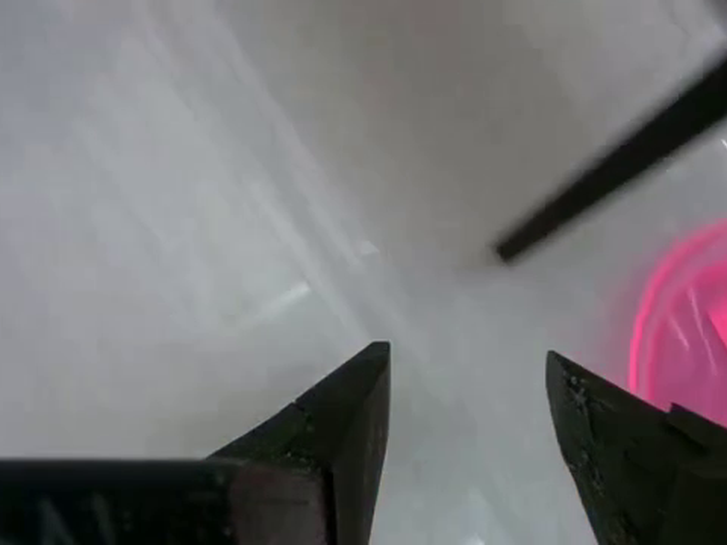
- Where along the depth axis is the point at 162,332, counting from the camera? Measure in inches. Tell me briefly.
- Looking through the camera, the point at 162,332 is about 6.8 in away.
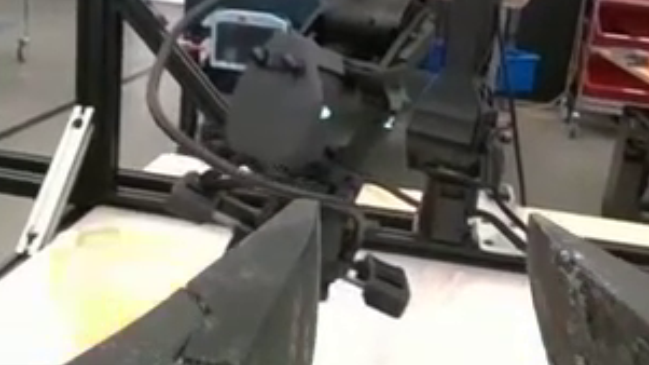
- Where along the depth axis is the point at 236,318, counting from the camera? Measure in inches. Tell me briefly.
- Looking through the camera, the point at 236,318 is about 2.8 in away.
